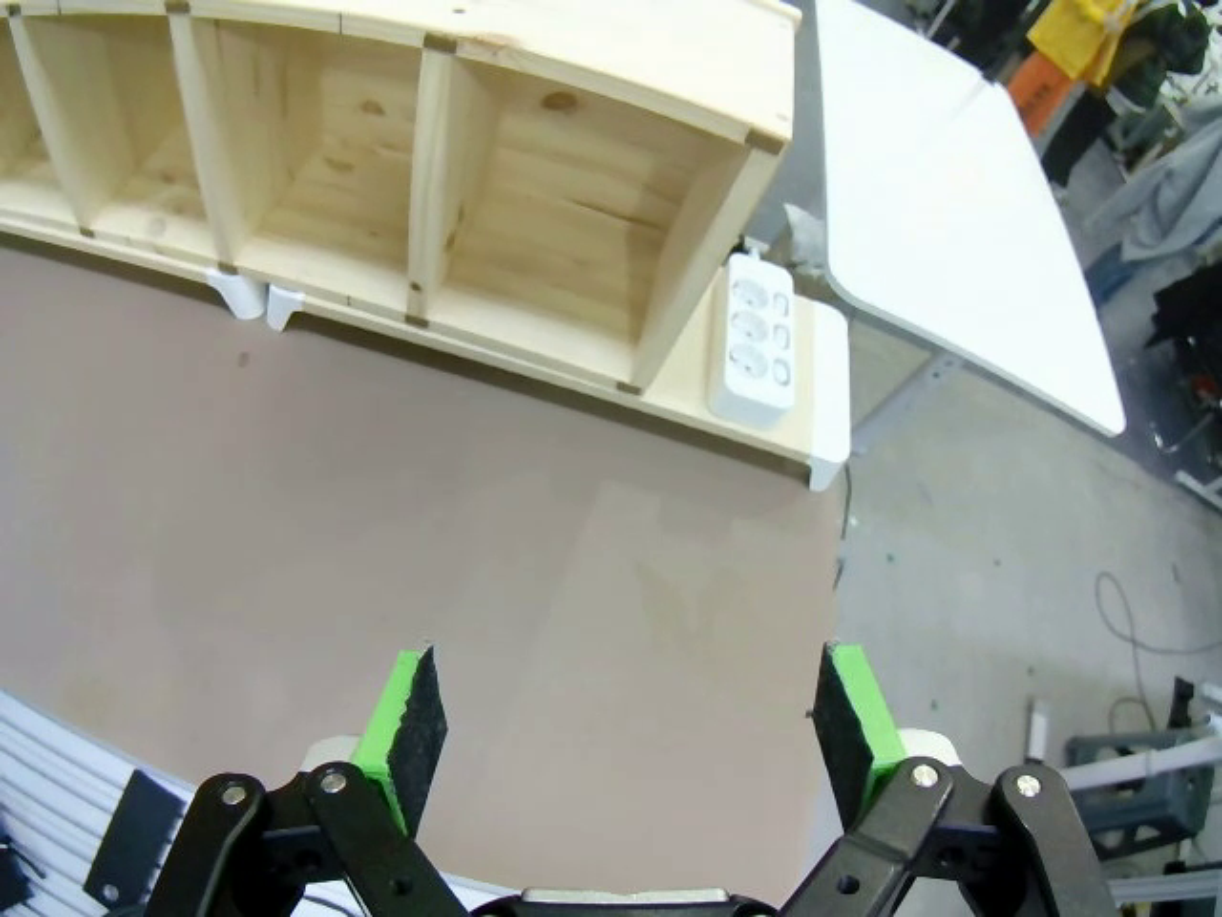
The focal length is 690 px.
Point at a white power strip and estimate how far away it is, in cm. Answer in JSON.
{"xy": [753, 367], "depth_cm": 59.6}
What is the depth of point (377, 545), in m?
0.533
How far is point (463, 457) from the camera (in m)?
0.585
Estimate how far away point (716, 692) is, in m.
0.555
